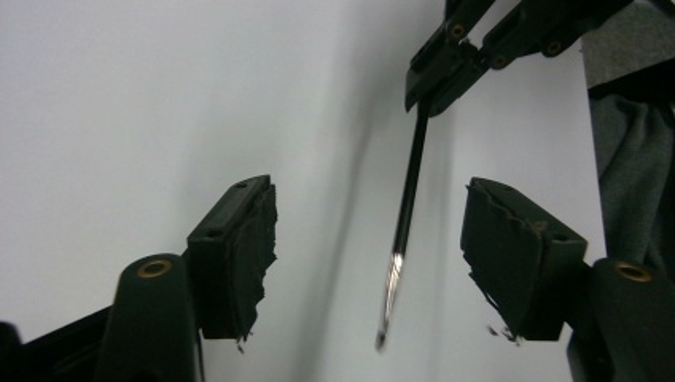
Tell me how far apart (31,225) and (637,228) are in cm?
43.9

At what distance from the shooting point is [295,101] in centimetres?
26.5

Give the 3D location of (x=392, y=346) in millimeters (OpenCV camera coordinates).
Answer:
(34, 95, 212)

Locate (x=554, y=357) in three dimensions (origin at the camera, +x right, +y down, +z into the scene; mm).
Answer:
(132, 101, 208)

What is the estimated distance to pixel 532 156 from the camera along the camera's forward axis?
0.812ft

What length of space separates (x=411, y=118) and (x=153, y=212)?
197mm

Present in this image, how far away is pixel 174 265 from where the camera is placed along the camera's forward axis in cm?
6.9

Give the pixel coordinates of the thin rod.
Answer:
(406, 215)

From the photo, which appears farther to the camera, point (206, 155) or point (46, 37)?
point (46, 37)

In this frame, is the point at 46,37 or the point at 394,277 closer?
the point at 394,277

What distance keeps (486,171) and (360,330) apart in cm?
13.9

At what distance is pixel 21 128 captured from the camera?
0.264m

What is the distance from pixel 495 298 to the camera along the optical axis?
0.282 ft

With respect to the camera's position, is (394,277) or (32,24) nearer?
(394,277)

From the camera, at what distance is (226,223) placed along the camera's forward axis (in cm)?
7.6

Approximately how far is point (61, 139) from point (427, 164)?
27.5 cm

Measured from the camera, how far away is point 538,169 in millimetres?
245

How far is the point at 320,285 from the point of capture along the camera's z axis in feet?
0.733
